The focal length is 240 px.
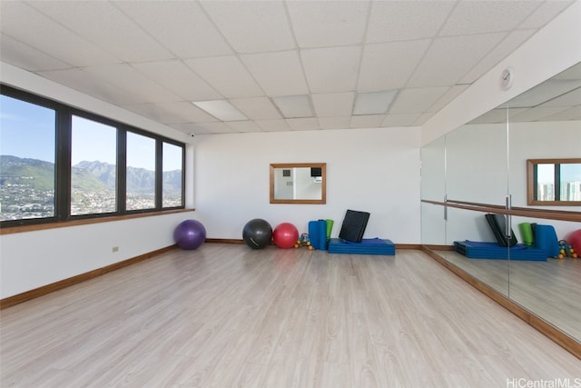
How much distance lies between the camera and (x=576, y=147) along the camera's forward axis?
202 centimetres

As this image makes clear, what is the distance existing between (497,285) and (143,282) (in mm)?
4616

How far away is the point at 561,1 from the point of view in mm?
1840

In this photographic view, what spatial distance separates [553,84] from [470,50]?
2.56 feet

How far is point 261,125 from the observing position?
17.0 ft

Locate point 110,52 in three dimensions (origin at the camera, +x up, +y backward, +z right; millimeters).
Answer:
(1509, -2504, -1920)

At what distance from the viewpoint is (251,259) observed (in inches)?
177

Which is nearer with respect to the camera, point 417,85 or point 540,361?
point 540,361

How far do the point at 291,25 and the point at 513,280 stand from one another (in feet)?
11.7

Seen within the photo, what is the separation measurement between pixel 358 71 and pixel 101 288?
14.3 ft

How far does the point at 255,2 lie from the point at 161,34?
1.03 m

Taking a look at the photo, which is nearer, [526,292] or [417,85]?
[526,292]

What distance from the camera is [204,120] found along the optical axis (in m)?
4.83

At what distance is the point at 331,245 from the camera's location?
4.95 meters

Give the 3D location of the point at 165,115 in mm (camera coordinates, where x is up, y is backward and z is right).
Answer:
(1513, -4555, -2419)

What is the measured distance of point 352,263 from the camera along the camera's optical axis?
4.26m

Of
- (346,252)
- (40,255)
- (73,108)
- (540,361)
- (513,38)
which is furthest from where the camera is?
(346,252)

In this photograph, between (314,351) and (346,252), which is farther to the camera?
(346,252)

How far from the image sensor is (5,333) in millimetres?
2092

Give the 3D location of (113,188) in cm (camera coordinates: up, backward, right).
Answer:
(10, -414, -313)

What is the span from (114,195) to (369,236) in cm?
511

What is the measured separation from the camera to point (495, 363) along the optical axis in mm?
1709

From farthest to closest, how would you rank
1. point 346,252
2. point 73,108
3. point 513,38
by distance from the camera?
point 346,252, point 73,108, point 513,38
